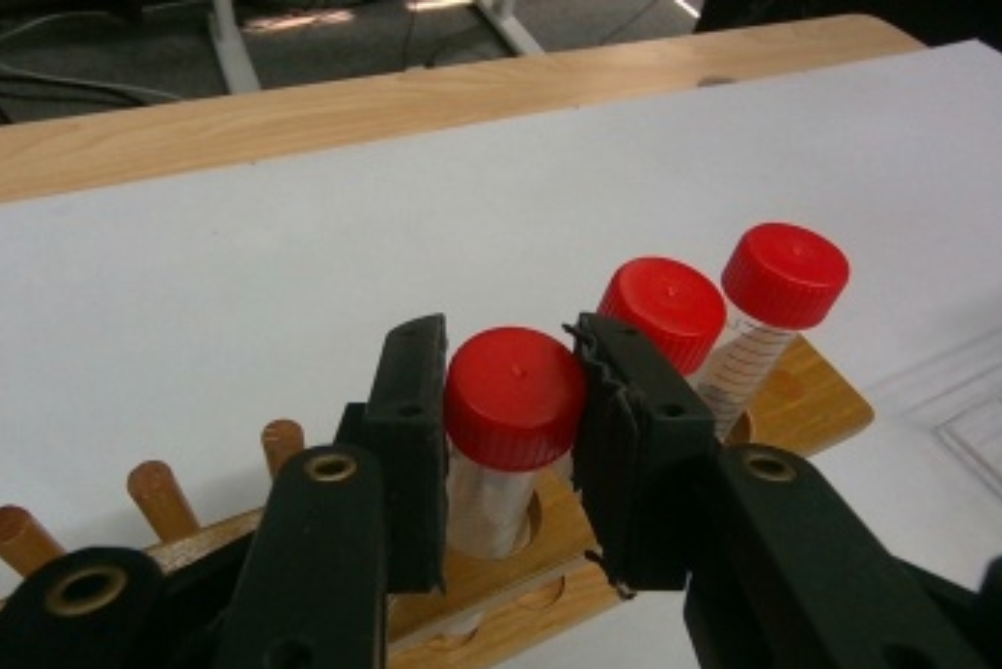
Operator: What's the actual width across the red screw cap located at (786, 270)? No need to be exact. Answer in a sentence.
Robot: The red screw cap located at (786, 270) is roughly 2 centimeters across.
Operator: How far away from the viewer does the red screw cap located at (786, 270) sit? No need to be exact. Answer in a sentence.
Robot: In this image, the depth of the red screw cap located at (786, 270) is roughly 12 centimeters.
